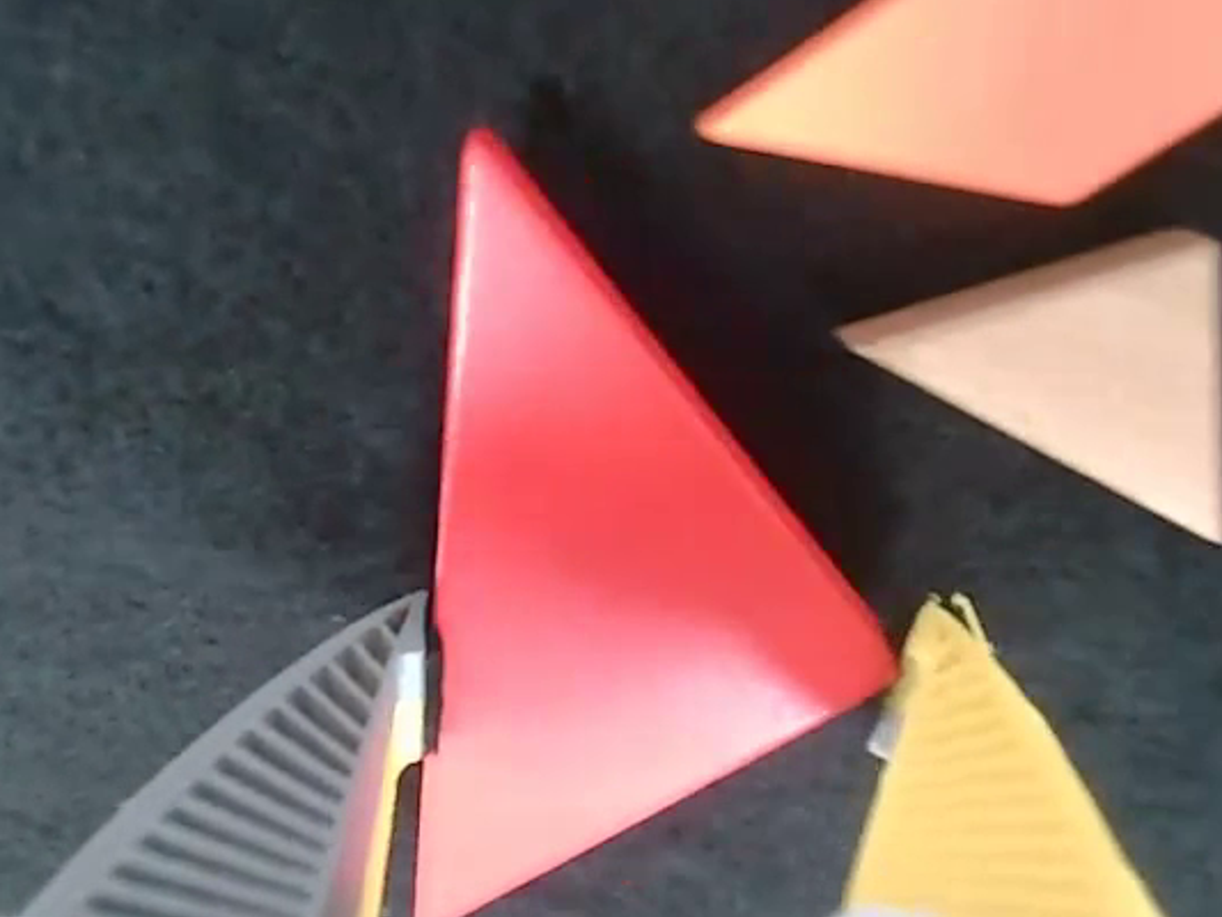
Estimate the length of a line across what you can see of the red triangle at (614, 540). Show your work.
Actual size ≈ 4.1 cm
Edge pixels: (440, 530), (822, 554)
Apparent size = √((822 - 440)² + (554 - 530)²) = 383 px
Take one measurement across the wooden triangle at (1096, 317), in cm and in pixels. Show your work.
Actual size ≈ 2.4 cm
Edge pixels: (1030, 443), (1138, 239)
Apparent size = √((1138 - 1030)² + (443 - 239)²) = 231 px
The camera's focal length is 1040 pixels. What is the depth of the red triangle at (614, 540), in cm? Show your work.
Distance = focal length · actual size / apparent size = 1040 · 4.1 / 383 = 11.1 cm
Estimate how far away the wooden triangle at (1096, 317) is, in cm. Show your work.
Distance = focal length · actual size / apparent size = 1040 · 2.4 / 231 = 10.8 cm
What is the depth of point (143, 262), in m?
0.113
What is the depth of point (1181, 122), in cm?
10.1
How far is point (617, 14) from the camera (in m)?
0.102
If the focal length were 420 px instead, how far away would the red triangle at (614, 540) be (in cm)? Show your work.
Distance = focal length · actual size / apparent size = 420 · 4.1 / 383 = 4.5 cm
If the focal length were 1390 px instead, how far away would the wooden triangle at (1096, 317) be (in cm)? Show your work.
Distance = focal length · actual size / apparent size = 1390 · 2.4 / 231 = 14.4 cm
